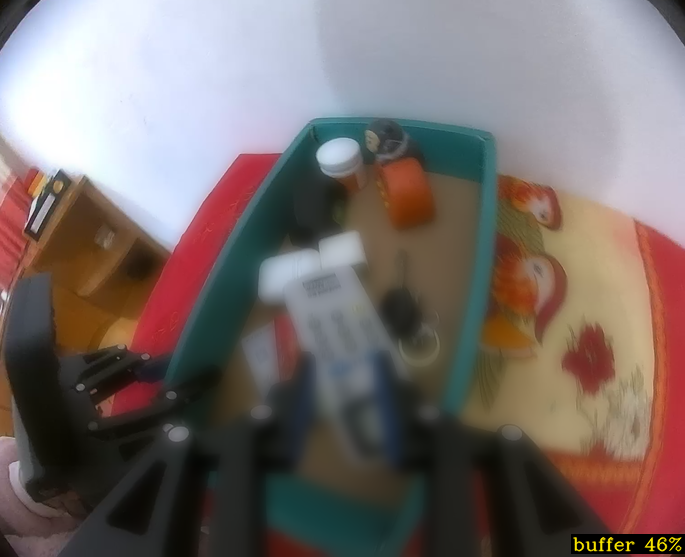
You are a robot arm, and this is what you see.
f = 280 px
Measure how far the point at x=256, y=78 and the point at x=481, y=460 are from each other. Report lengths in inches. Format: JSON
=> {"estimate_in": 13.0}
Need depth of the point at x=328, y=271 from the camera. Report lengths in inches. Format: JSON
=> {"estimate_in": 7.5}
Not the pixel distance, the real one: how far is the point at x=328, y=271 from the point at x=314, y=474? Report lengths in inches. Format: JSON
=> {"estimate_in": 5.8}
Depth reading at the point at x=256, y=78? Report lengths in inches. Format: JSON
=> {"estimate_in": 8.8}
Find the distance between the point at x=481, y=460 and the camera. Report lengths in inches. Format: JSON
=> {"estimate_in": 2.3}
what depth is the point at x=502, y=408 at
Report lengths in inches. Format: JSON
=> {"estimate_in": 6.1}
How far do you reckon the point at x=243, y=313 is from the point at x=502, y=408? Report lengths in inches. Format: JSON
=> {"estimate_in": 8.5}
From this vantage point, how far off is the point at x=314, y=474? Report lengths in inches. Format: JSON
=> {"estimate_in": 6.4}
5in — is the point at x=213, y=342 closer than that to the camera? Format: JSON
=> {"estimate": false}
